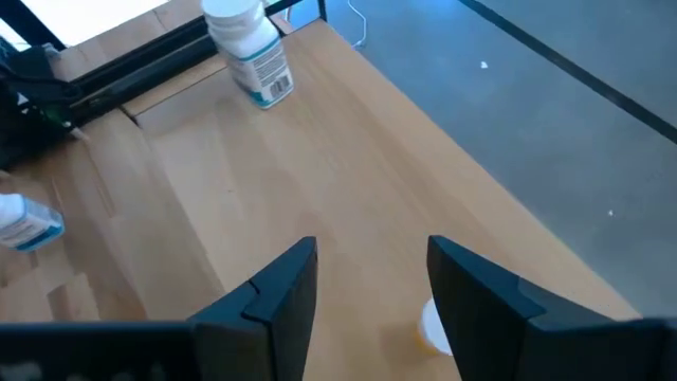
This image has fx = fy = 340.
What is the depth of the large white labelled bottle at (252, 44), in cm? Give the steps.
True span ~ 4.4 cm
Opposite edges: (225, 59), (277, 32)
Span in pixels = sqrt((277 - 225)**2 + (59 - 32)**2) = 59 px
Depth = focal length * true span / span in pixels = 340 * 4.4 / 59 = 25.4 cm
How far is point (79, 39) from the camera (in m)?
0.597
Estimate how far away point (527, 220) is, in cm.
23.1
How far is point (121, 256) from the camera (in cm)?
39.6
